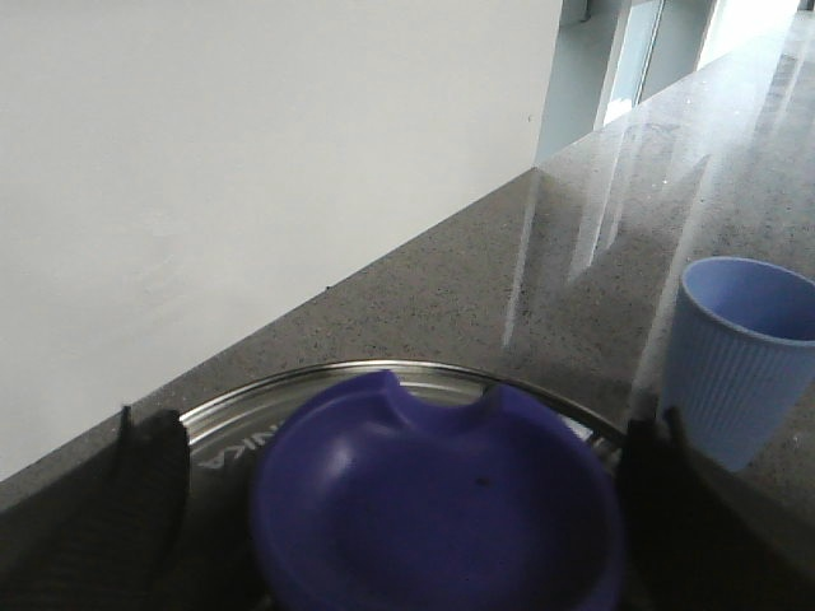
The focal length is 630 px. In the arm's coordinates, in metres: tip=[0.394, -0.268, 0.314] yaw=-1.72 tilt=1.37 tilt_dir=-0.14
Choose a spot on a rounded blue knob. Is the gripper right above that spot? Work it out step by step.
Rounded blue knob: at (433, 503)
Going straight down, the gripper lands at: (405, 458)
Error right in the picture ≈ 0.004 m
Error up in the picture ≈ -0.008 m
Picture right, in the arm's axes = (cos(yaw), sin(yaw)) = (cos(-1.72), sin(-1.72)) = (-0.149, -0.989)
Picture up, in the arm's axes = (-sin(yaw), cos(yaw)) = (0.989, -0.149)
Move = error right × picture right + error up × picture up = 0.004 × (-0.149, -0.989) + (-0.008) × (0.989, -0.149) = (-0.009, -0.003) m
New position = tip + move = (0.394, -0.268) + (-0.009, -0.003) = (0.385, -0.271) m
Distance to move = √((-0.009)² + (-0.003)²) = 0.009 m
Lined up (within 0.02 m)? 0.009 < 0.02, so yes
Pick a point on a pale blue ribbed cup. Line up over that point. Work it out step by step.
Pale blue ribbed cup: at (739, 358)
Going straight down, the gripper lands at: (405, 458)
Error right in the picture ≈ 0.171 m
Error up in the picture ≈ 0.169 m
Picture right, in the arm's axes = (cos(yaw), sin(yaw)) = (cos(-1.72), sin(-1.72)) = (-0.149, -0.989)
Picture up, in the arm's axes = (-sin(yaw), cos(yaw)) = (0.989, -0.149)
Move = error right × picture right + error up × picture up = 0.171 × (-0.149, -0.989) + 0.169 × (0.989, -0.149) = (0.142, -0.194) m
New position = tip + move = (0.394, -0.268) + (0.142, -0.194) = (0.536, -0.462) m
Distance to move = √(0.142² + (-0.194)²) = 0.240 m
Lined up before moving (within 0.02 m)? 0.240 ≥ 0.02, so no
